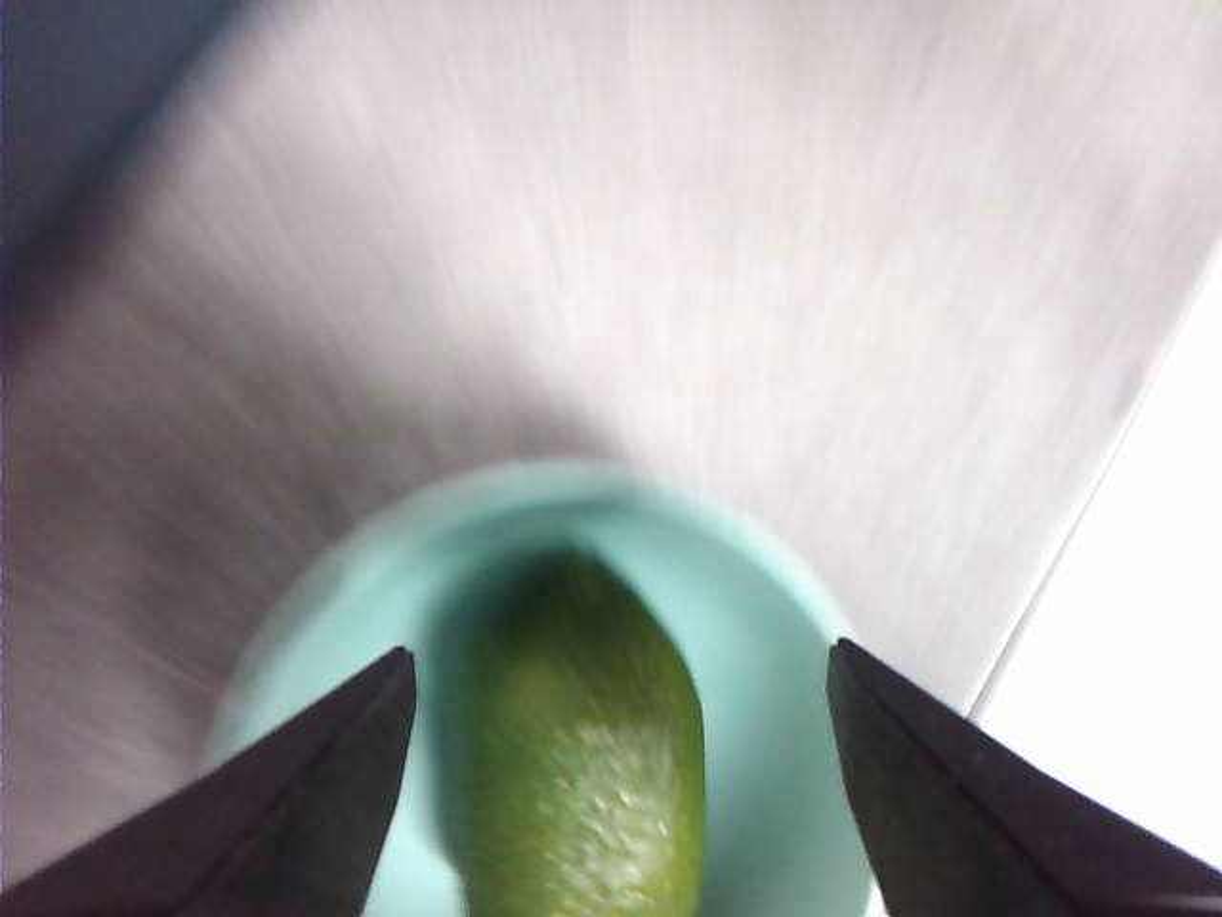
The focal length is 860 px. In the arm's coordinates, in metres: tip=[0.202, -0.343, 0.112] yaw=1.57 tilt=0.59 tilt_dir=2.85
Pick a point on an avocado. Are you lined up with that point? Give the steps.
Avocado: pixel (583, 767)
Spot straight below the gripper: (589, 661)
Error right in the picture ≈ -0.001 m
Error up in the picture ≈ -0.019 m
Picture right, in the arm's axes = (cos(yaw), sin(yaw)) = (cos(1.57), sin(1.57)) = (0.001, 1.000)
Picture up, in the arm's axes = (-sin(yaw), cos(yaw)) = (-1.000, 0.001)
Move = error right * picture right + error up * picture up = -0.001 * (0.001, 1.000) + (-0.019) * (-1.000, 0.001) = (0.019, -0.001) m
New position = tip + move = (0.202, -0.343) + (0.019, -0.001) = (0.221, -0.344) m
Length of the move = sqrt(0.019^2 + (-0.001)^2) = 0.019 m
Lined up (within 0.02 m)? 0.019 < 0.02, so yes
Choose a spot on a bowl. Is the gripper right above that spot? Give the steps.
Bowl: pixel (764, 633)
Spot straight below the gripper: (589, 661)
Error right in the picture ≈ 0.038 m
Error up in the picture ≈ 0.005 m
Picture right, in the arm's axes = (cos(yaw), sin(yaw)) = (cos(1.57), sin(1.57)) = (0.001, 1.000)
Picture up, in the arm's axes = (-sin(yaw), cos(yaw)) = (-1.000, 0.001)
Move = error right * picture right + error up * picture up = 0.038 * (0.001, 1.000) + 0.005 * (-1.000, 0.001) = (-0.005, 0.038) m
New position = tip + move = (0.202, -0.343) + (-0.005, 0.038) = (0.197, -0.305) m
Length of the move = sqrt((-0.005)^2 + 0.038^2) = 0.038 m
Lined up (within 0.02 m)? 0.038 >= 0.02, so no
